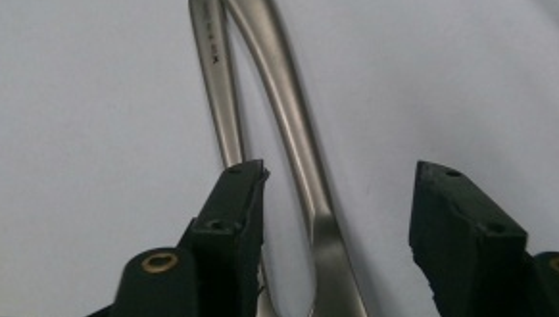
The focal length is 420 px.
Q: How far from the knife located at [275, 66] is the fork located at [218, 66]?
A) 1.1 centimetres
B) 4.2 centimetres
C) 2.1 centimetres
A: C) 2.1 centimetres
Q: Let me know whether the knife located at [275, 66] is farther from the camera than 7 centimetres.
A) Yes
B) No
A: A) Yes
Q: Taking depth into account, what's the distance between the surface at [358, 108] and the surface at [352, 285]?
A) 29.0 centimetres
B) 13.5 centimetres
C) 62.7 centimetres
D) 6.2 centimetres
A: D) 6.2 centimetres
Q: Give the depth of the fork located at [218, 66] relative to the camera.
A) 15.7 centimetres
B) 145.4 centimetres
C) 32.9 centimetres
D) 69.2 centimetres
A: A) 15.7 centimetres
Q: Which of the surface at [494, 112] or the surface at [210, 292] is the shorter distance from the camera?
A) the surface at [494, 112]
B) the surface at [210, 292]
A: B) the surface at [210, 292]
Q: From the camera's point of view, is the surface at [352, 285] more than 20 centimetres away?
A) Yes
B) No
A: B) No
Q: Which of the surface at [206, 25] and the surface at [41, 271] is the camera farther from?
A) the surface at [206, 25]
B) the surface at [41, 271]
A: A) the surface at [206, 25]
